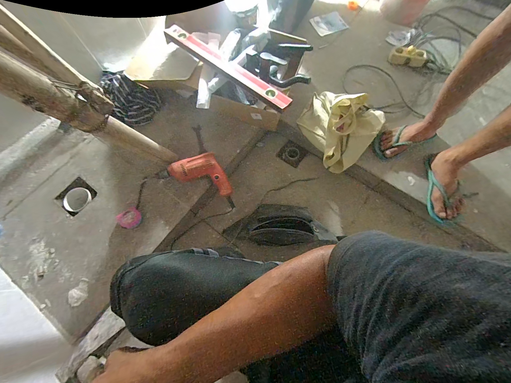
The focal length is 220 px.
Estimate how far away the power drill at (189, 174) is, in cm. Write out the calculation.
Opposite edges: (155, 174), (235, 206)
Real size ≈ 31.4 cm
Size in the image = √((235 - 155)² + (206 - 174)²) = 86 px
Depth = focal length · real size / size in the image = 220 · 31.4 / 86 = 80.3 cm
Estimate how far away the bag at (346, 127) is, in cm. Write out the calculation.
Opposite edges: (364, 93), (319, 150)
Real size ≈ 27.6 cm
Size in the image = √((364 - 319)² + (150 - 93)²) = 73 px
Depth = focal length · real size / size in the image = 220 · 27.6 / 73 = 83.2 cm
